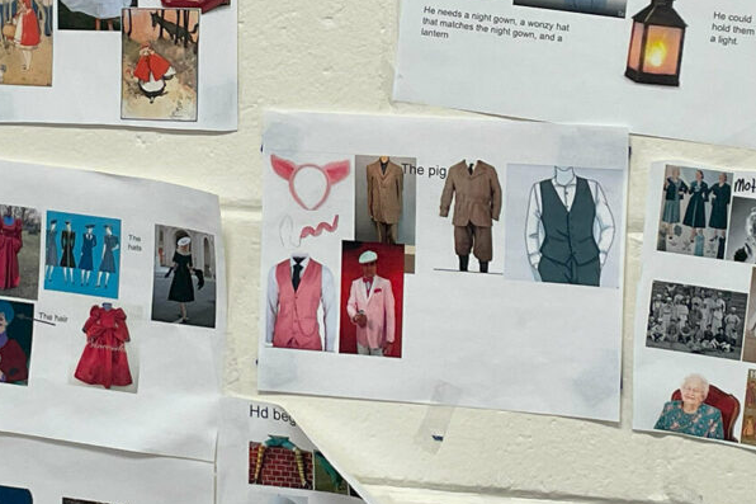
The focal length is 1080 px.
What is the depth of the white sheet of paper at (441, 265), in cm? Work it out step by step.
Endpoints: (261, 265), (624, 265)
Real size ≈ 30.4 cm
Size in the image = 624 − 261 = 363 px
Depth = focal length × real size ÷ size in the image = 1080 × 30.4 ÷ 363 = 90.4 cm
